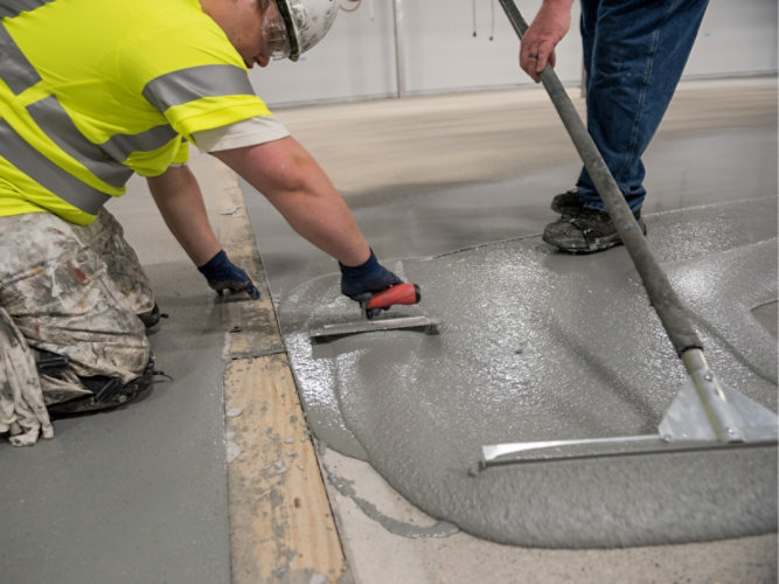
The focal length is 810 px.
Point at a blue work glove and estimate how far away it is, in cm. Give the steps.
Pixel: (227, 276)
Endpoints: (203, 264), (258, 294)
Span in the image = sqrt((258 - 203)**2 + (294 - 264)**2) = 63 px
True span ~ 17.2 cm
Distance from the camera = focal length * true span / span in the image = 810 * 17.2 / 63 = 221.1 cm
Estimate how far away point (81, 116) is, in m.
1.68
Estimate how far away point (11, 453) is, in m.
1.59
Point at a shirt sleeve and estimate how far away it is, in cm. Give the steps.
Pixel: (241, 134)
Endpoints: (194, 141), (285, 127)
Span in the image = sqrt((285 - 194)**2 + (141 - 127)**2) = 92 px
True span ~ 17.9 cm
Distance from the camera = focal length * true span / span in the image = 810 * 17.9 / 92 = 157.6 cm
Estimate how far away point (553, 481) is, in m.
1.39
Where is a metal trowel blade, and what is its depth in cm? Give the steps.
Pixel: (374, 327)
Endpoints: (308, 333), (438, 321)
Span in the image = sqrt((438 - 308)**2 + (333 - 321)**2) = 131 px
True span ~ 30.5 cm
Distance from the camera = focal length * true span / span in the image = 810 * 30.5 / 131 = 188.6 cm
